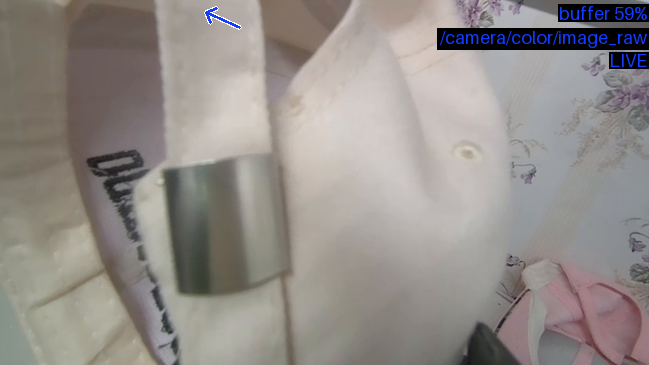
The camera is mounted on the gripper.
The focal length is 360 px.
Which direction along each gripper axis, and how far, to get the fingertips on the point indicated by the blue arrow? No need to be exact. Left by 3 cm, up by 8 cm and forward by 1 cm
